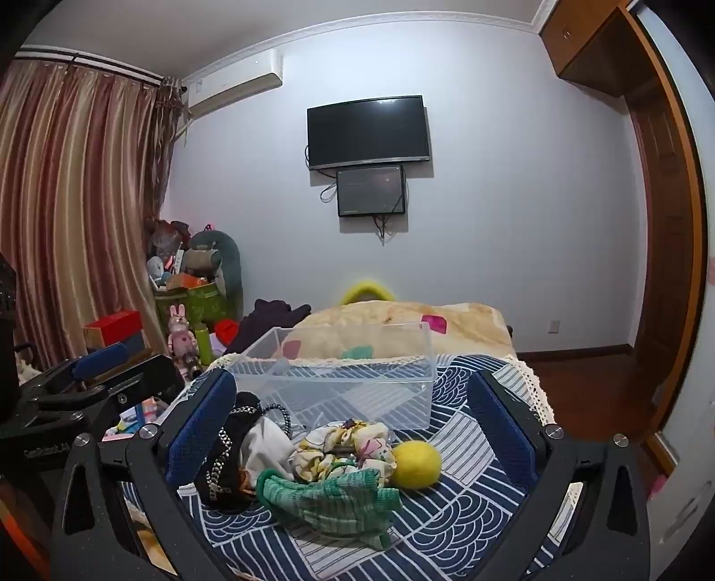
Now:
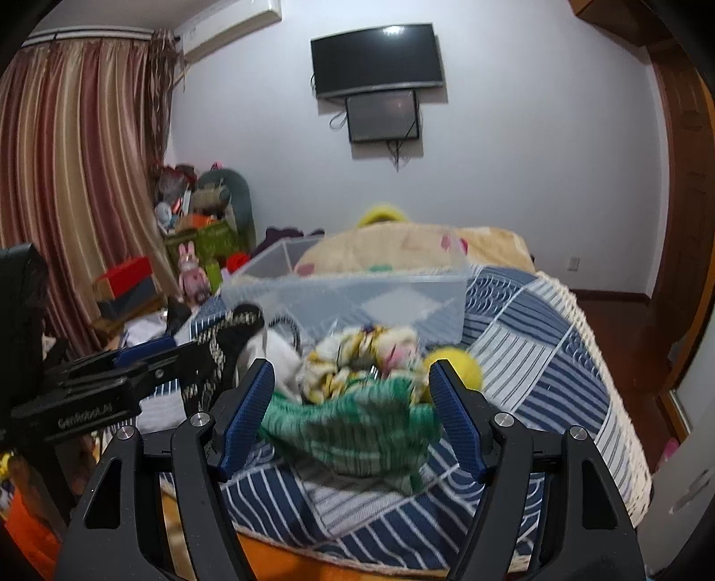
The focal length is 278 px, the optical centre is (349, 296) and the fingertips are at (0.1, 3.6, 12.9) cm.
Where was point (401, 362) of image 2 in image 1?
[373, 452]
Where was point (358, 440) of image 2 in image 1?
[339, 510]
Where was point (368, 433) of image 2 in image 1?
[347, 505]
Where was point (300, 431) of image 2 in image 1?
[296, 502]
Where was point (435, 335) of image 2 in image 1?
[407, 423]
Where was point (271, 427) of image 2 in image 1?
[272, 498]
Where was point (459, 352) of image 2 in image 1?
[423, 442]
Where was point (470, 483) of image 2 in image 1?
[430, 541]
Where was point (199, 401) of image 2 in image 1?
[208, 474]
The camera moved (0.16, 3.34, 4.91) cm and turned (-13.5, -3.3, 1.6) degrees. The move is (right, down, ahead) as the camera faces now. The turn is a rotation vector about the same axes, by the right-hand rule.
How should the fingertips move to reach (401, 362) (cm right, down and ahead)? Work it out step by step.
In image 1: (373, 452)
Lens distortion: too large to triangulate
Depth by eye ≈ 17.2 cm
Right of the camera = (x - centre x) * depth / focal length = (401 - 349) * 17.2 / 278 = 3.2 cm
Down from the camera = (y - centre y) * depth / focal length = (362 - 296) * 17.2 / 278 = 4.1 cm
From the fingertips = (right, down, depth) - fingertips = (3.2, 4.1, 17.2) - (0.1, 3.6, 12.9) = (3.1, 0.5, 4.3) cm
Would closing now pinch that exact spot? no
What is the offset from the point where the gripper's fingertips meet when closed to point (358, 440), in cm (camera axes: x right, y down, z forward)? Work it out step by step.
In image 1: (339, 510)
Lens distortion: too large to triangulate
Depth by eye ≈ 12.7 cm
Right of the camera ≈ 0.5 cm
Down from the camera ≈ 7.3 cm
From the fingertips = (right, down, depth) - fingertips = (0.5, 7.3, 12.7) - (0.1, 3.6, 12.9) = (0.4, 3.7, -0.2) cm
Would closing now pinch that exact spot? no
